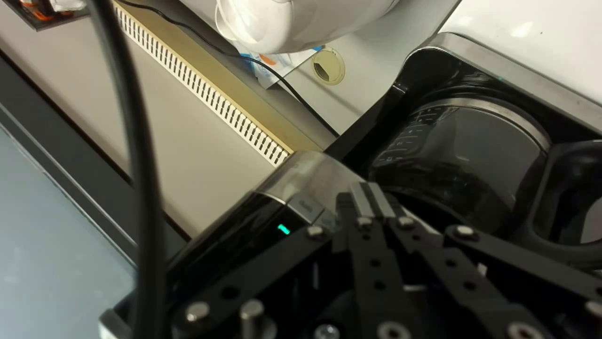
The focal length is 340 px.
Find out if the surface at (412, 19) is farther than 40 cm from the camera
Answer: Yes
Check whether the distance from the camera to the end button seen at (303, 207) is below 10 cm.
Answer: No
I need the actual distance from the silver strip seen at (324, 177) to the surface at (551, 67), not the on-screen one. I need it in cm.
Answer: 31.2
